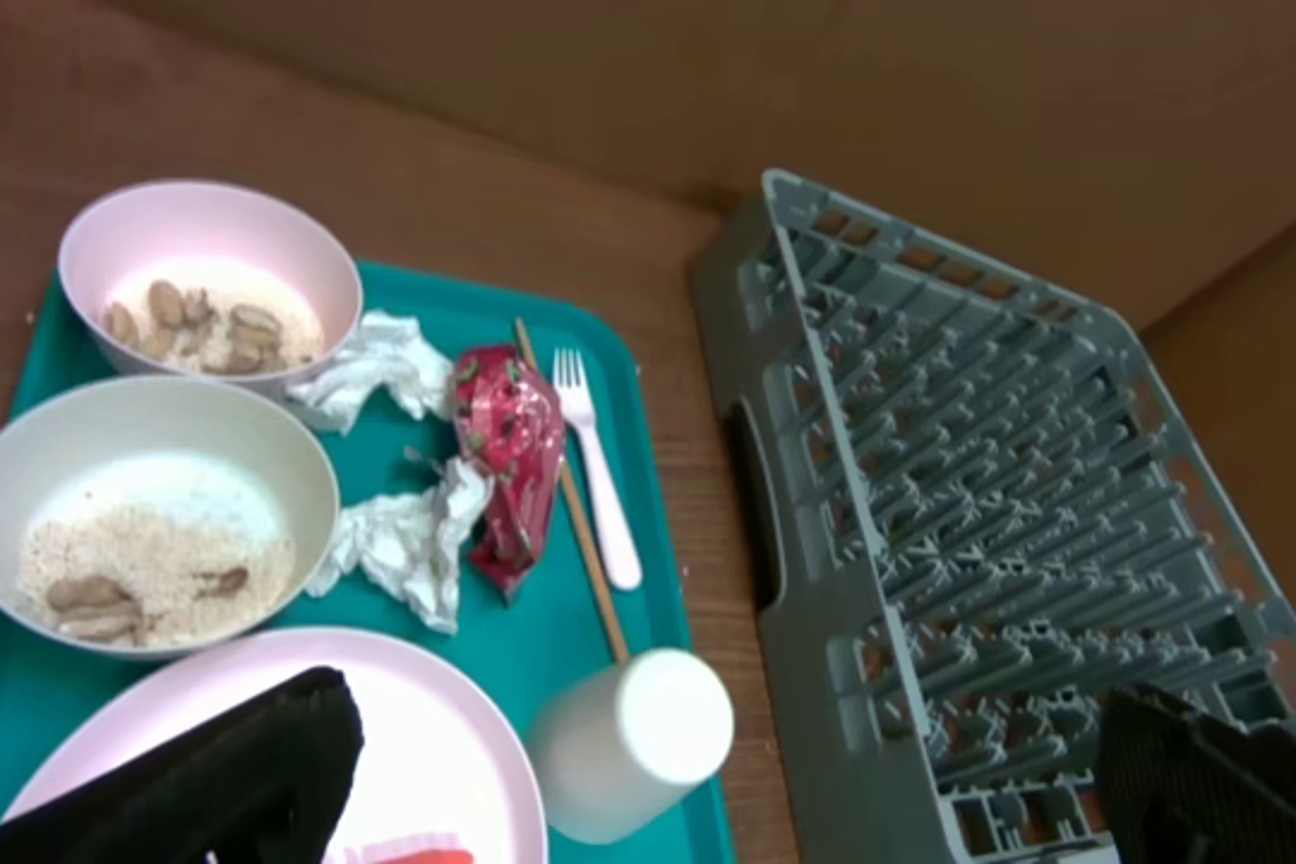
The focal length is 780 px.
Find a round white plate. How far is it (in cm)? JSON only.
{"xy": [442, 776], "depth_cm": 33.5}
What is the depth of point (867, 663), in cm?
41.3
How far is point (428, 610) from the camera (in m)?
0.350
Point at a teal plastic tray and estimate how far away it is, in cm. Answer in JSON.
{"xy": [526, 649], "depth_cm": 39.0}
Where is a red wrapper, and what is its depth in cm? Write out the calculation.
Location: (512, 428)
Edge pixels: (499, 347), (527, 571)
Apparent span = sqrt((527 - 499)^2 + (571 - 347)^2) = 226 px
Real span ≈ 11.8 cm
Distance = focal length * real span / apparent span = 780 * 11.8 / 226 = 40.7 cm
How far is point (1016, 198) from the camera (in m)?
0.766
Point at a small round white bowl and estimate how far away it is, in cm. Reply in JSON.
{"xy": [121, 421], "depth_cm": 31.3}
